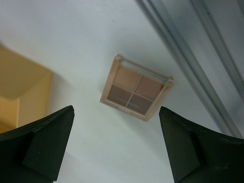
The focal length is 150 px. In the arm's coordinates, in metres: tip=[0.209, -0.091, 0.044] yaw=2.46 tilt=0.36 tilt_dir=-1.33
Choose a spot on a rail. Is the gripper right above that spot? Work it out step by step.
Rail: pixel (191, 57)
Going straight down, the gripper lands at: (126, 89)
Error right in the image ~ 0.063 m
Error up in the image ~ 0.042 m
Image right, in the arm's axes = (cos(yaw), sin(yaw)) = (cos(2.46), sin(2.46)) = (-0.777, 0.630)
Image up, in the arm's axes = (-sin(yaw), cos(yaw)) = (-0.630, -0.777)
Move = error right * image right + error up * image up = 0.063 * (-0.777, 0.630) + 0.042 * (-0.630, -0.777) = (-0.075, 0.007) m
Target = tip + move = (0.209, -0.091) + (-0.075, 0.007) = (0.134, -0.084) m
Length of the move = sqrt((-0.075)**2 + 0.007**2) = 0.075 m
Lined up (within 0.02 m)? 0.075 >= 0.02, so no
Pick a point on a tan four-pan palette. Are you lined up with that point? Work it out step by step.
Tan four-pan palette: pixel (137, 87)
Going straight down, the gripper lands at: (126, 89)
Error right in the image ~ 0.012 m
Error up in the image ~ 0.004 m
Image right, in the arm's axes = (cos(yaw), sin(yaw)) = (cos(2.46), sin(2.46)) = (-0.777, 0.630)
Image up, in the arm's axes = (-sin(yaw), cos(yaw)) = (-0.630, -0.777)
Move = error right * image right + error up * image up = 0.012 * (-0.777, 0.630) + 0.004 * (-0.630, -0.777) = (-0.012, 0.004) m
Target = tip + move = (0.209, -0.091) + (-0.012, 0.004) = (0.197, -0.087) m
Length of the move = sqrt((-0.012)**2 + 0.004**2) = 0.013 m
Lined up (within 0.02 m)? 0.013 < 0.02, so yes
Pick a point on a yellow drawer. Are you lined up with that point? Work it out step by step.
Yellow drawer: pixel (23, 91)
Going straight down, the gripper lands at: (126, 89)
Error right in the image ~ -0.101 m
Error up in the image ~ 0.010 m
Image right, in the arm's axes = (cos(yaw), sin(yaw)) = (cos(2.46), sin(2.46)) = (-0.777, 0.630)
Image up, in the arm's axes = (-sin(yaw), cos(yaw)) = (-0.630, -0.777)
Move = error right * image right + error up * image up = -0.101 * (-0.777, 0.630) + 0.010 * (-0.630, -0.777) = (0.072, -0.071) m
Target = tip + move = (0.209, -0.091) + (0.072, -0.071) = (0.281, -0.162) m
Length of the move = sqrt(0.072**2 + (-0.071)**2) = 0.101 m
Lined up (within 0.02 m)? 0.101 >= 0.02, so no
